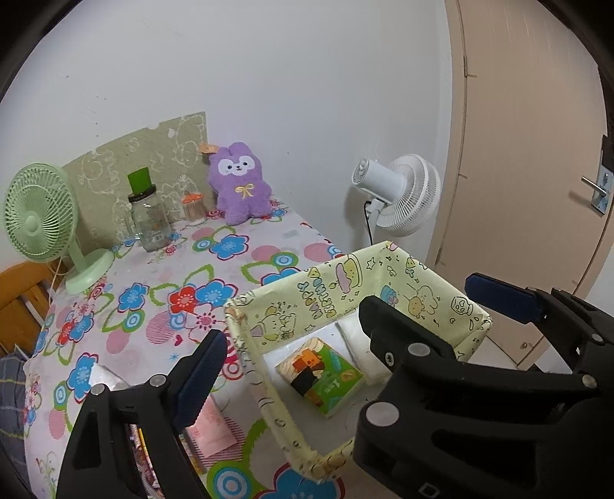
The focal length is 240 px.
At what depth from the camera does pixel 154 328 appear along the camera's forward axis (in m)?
0.287

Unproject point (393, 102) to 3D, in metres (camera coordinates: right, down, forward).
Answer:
(0.310, -0.615, 0.678)

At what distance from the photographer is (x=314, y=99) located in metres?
0.575

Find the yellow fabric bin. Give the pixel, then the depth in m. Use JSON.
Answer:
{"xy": [399, 269], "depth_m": 0.251}

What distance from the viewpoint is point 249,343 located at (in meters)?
0.182

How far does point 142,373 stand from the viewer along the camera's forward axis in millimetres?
226

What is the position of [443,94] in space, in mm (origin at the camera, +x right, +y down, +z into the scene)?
(608, -791, 722)

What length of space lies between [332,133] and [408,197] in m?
0.315

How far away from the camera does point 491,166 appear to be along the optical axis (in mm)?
715

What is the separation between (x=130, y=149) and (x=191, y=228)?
0.284 metres

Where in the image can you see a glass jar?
(147, 219)

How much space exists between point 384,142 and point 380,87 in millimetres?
221

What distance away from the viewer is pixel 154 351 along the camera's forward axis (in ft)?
0.841

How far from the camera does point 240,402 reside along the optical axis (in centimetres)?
21.3

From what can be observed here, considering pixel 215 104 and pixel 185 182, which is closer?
pixel 215 104

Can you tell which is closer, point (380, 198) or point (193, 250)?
point (193, 250)

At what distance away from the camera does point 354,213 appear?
89.3 centimetres

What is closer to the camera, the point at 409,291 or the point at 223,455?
the point at 223,455

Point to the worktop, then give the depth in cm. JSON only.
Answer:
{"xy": [161, 276], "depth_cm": 38.3}

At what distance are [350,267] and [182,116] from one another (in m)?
0.561
